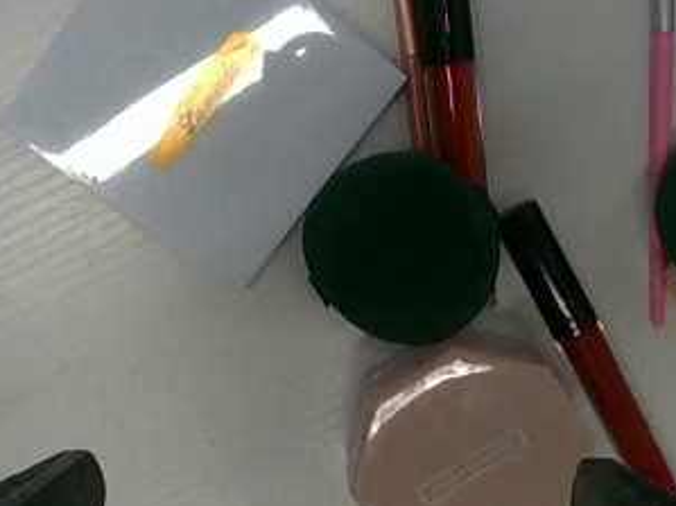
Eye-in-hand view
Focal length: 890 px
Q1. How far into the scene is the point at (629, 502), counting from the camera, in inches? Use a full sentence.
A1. The point at (629, 502) is at a depth of 4.6 in.

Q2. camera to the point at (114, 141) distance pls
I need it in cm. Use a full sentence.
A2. The depth of the point at (114, 141) is 23.5 cm.

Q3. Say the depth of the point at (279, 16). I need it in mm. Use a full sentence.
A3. Along the camera's viewing axis, the point at (279, 16) is 231 mm out.

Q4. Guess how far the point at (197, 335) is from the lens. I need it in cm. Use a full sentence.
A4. The distance between the lens and the point at (197, 335) is 25.2 cm.

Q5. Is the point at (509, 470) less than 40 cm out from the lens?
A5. yes

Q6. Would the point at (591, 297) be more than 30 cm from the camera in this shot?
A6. no

